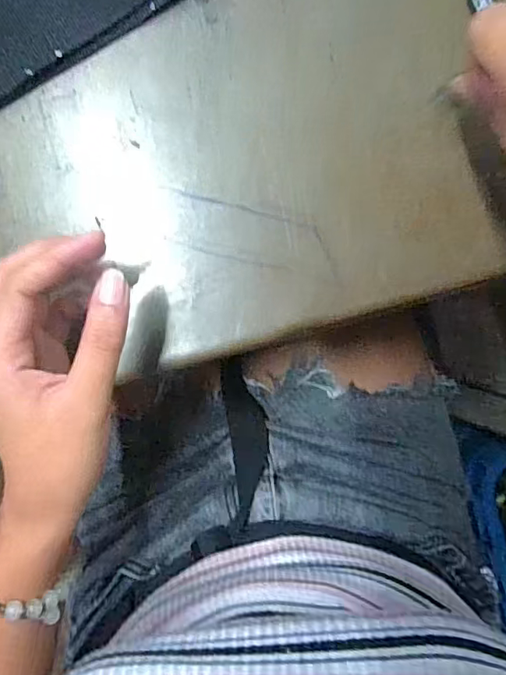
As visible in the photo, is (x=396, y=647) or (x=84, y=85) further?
(x=84, y=85)

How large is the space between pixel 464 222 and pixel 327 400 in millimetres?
197

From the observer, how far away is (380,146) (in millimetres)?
290

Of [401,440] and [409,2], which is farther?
[401,440]

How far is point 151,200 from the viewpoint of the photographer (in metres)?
0.28

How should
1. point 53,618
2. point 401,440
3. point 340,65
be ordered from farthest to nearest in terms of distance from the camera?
point 401,440
point 340,65
point 53,618

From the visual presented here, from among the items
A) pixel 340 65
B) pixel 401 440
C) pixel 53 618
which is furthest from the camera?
pixel 401 440

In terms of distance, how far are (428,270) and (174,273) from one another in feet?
0.45

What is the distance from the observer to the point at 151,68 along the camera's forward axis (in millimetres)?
277

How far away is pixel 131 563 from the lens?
400 mm

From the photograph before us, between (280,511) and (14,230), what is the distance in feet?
0.90

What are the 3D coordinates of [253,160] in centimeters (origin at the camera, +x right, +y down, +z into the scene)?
(0.0, -10.0, 28.5)

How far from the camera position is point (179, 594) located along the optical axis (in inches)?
13.31

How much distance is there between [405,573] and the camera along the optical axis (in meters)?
0.35

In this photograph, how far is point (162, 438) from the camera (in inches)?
16.81

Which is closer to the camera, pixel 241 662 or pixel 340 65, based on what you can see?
pixel 241 662

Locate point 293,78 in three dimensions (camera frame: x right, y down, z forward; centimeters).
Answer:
(2.2, -14.6, 28.4)

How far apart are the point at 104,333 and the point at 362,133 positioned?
0.18 metres

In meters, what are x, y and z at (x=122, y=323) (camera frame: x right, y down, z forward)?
(-0.056, -0.007, 0.220)

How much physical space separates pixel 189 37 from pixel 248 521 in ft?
1.09

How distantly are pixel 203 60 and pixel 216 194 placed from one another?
77 mm

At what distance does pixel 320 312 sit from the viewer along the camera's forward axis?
29.5 centimetres

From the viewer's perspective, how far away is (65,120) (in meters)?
0.28
